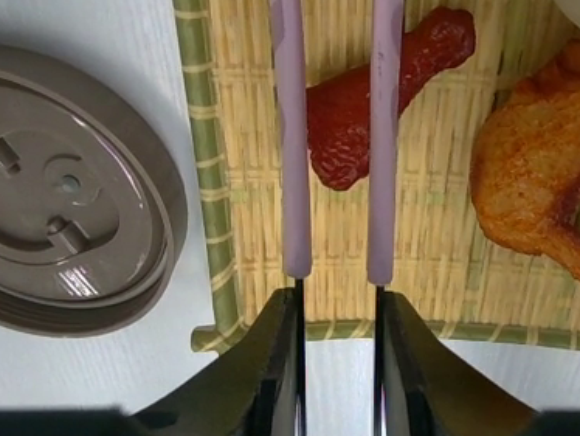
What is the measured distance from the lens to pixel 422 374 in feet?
0.295

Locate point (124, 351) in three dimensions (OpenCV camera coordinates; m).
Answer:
(-0.075, 0.061, 0.285)

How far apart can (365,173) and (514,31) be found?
0.194 feet

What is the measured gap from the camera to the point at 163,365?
287 mm

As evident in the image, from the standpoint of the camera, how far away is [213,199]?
0.692 feet

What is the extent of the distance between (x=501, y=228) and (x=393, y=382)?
107 mm

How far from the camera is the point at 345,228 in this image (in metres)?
0.217

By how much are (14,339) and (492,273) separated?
0.217 metres

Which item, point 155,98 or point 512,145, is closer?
point 512,145

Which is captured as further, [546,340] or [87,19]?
[546,340]

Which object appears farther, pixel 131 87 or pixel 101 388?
pixel 101 388

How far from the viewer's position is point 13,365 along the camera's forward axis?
303 mm

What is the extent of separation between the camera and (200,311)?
26.2 centimetres

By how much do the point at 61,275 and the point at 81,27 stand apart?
103 mm

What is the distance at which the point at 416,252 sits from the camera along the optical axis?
21.9cm

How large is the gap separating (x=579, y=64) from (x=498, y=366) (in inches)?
5.65

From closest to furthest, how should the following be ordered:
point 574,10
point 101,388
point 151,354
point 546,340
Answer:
1. point 574,10
2. point 546,340
3. point 151,354
4. point 101,388

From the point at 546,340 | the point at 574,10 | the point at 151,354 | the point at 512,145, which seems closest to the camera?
the point at 574,10

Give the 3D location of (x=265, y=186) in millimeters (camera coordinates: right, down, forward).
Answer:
(-8, -11, 210)

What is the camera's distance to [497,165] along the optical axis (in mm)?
177

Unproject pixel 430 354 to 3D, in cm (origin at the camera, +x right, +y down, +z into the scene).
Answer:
(2.3, 2.3, 9.9)

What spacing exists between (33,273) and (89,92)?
0.292 feet

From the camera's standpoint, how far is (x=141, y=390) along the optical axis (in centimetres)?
30.0
